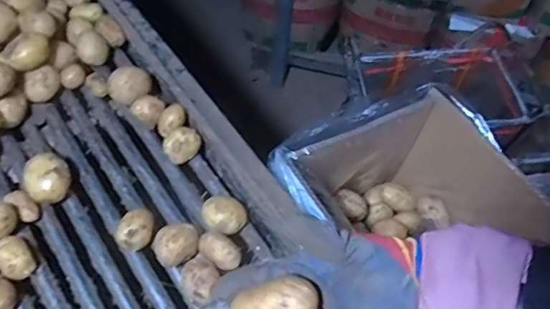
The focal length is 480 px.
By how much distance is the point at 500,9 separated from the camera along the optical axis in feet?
4.546

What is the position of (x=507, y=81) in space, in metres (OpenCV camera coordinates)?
(0.404, -0.127, 0.841)

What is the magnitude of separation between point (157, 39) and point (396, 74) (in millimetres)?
445

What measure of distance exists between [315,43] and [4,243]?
1.295 meters

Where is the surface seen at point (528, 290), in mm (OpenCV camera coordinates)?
(180, 97, 342)

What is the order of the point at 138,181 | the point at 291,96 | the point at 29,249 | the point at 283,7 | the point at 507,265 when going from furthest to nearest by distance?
1. the point at 291,96
2. the point at 283,7
3. the point at 138,181
4. the point at 29,249
5. the point at 507,265

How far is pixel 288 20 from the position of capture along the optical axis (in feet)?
5.199

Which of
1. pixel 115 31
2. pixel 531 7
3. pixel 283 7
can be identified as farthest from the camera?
pixel 283 7

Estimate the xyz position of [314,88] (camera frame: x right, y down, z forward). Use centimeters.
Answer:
(14.8, -24.6, 179.6)

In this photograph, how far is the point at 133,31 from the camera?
2.228ft

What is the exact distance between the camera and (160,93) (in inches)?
27.62

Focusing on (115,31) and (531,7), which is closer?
(115,31)

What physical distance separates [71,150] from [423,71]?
0.621 meters

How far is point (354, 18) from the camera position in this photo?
1.552 metres

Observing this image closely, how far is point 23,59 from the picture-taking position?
608 millimetres

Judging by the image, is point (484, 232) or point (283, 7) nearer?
point (484, 232)

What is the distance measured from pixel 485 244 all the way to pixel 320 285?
131mm

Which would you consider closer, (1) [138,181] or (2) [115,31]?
(1) [138,181]

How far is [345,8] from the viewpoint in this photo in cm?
154.2

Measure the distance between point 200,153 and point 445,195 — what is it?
367 mm

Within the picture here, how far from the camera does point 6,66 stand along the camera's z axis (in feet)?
1.955

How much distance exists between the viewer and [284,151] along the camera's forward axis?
1.956 feet

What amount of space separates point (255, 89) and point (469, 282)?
1572mm
